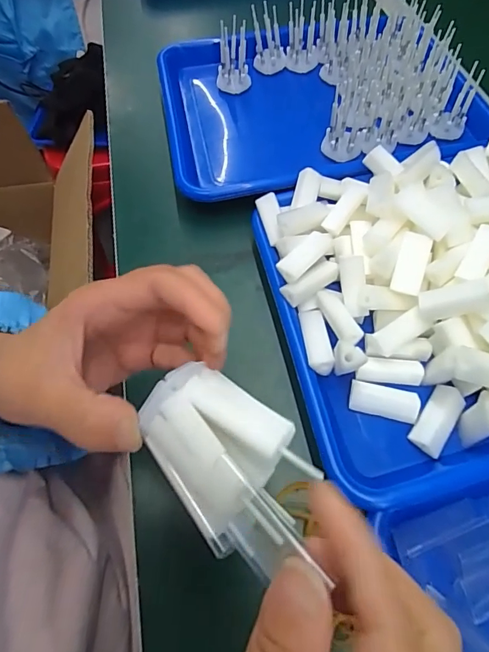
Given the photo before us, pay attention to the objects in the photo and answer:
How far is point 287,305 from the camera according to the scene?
0.328 m

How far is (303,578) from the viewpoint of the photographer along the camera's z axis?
0.485ft

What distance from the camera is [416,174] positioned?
31.4cm

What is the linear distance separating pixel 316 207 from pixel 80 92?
0.633 metres

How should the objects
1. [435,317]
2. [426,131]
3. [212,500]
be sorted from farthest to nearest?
[426,131], [435,317], [212,500]

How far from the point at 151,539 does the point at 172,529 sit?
0.014 m

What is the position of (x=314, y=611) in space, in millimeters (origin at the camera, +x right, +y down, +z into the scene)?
(21, 75, 144)

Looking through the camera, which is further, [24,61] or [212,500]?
[24,61]

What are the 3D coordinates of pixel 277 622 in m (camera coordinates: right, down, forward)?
(0.010, 0.079, 0.146)

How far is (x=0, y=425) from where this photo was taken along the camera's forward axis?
0.914 feet

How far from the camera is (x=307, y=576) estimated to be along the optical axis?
0.484 feet

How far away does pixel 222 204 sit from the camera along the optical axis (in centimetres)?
38.4

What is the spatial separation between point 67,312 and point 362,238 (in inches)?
8.22

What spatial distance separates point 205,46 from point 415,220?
0.349 m

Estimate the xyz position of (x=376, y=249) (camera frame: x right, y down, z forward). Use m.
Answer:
(0.100, -0.064, 0.316)

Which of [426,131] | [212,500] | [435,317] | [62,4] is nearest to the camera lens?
[212,500]

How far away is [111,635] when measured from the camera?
0.370 metres

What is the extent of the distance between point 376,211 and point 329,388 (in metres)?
0.137

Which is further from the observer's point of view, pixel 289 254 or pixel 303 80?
pixel 303 80

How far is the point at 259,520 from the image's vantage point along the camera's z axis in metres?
0.173

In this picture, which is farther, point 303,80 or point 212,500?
point 303,80

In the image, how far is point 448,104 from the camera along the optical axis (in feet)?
1.335

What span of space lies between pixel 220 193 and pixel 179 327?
176 millimetres
